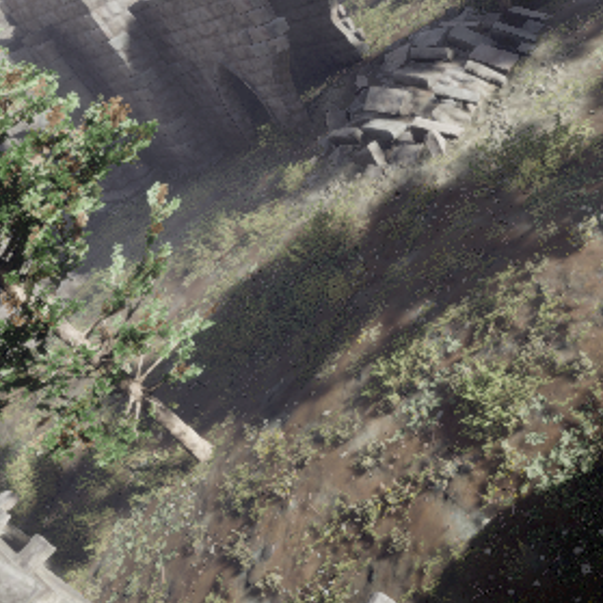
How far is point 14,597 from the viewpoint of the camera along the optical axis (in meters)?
9.53

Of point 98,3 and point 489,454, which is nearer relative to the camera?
point 489,454

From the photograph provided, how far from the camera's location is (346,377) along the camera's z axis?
12.5 metres

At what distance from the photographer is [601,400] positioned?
8.86 m

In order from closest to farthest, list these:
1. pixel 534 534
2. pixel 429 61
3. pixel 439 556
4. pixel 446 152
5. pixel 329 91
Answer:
pixel 534 534
pixel 439 556
pixel 446 152
pixel 429 61
pixel 329 91

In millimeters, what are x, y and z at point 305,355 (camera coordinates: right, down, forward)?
(192, 1029, 13786)

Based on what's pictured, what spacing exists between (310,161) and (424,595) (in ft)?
42.7

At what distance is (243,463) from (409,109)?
9.37 meters

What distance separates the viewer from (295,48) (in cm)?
2346

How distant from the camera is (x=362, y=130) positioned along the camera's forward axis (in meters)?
18.0

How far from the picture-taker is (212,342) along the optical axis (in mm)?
16522

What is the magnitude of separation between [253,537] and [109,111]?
6974 millimetres

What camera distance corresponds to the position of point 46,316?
11608 mm

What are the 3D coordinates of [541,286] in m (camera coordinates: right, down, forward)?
(3.96, -0.25, 10.82)

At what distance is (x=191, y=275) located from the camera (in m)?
19.7

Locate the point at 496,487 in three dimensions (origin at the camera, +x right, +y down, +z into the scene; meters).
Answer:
(2.64, 2.49, 9.05)

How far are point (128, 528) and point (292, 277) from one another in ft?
19.8

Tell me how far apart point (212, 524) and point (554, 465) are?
6.31 m

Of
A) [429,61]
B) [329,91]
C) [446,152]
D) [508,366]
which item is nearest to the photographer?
[508,366]

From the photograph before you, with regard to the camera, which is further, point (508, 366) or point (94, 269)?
point (94, 269)

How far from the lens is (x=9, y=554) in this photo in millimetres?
10594

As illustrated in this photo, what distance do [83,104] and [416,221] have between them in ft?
47.7
